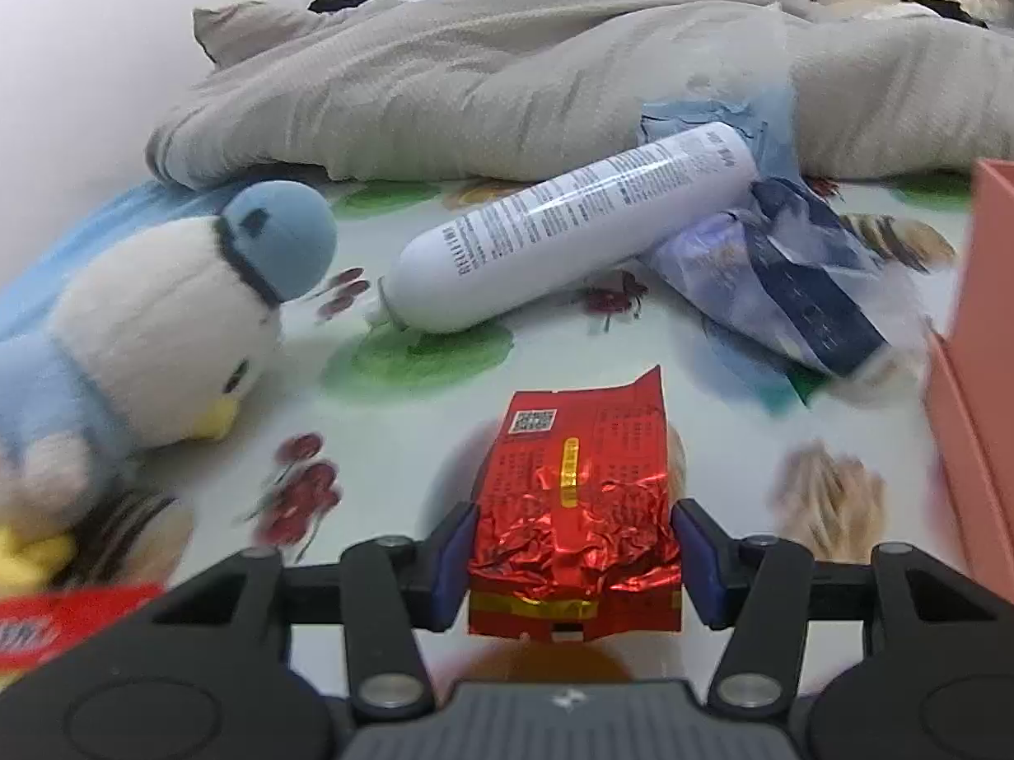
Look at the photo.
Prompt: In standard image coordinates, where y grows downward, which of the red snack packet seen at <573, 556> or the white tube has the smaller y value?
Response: The white tube

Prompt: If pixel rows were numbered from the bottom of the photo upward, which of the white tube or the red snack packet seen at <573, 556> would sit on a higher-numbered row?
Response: The white tube

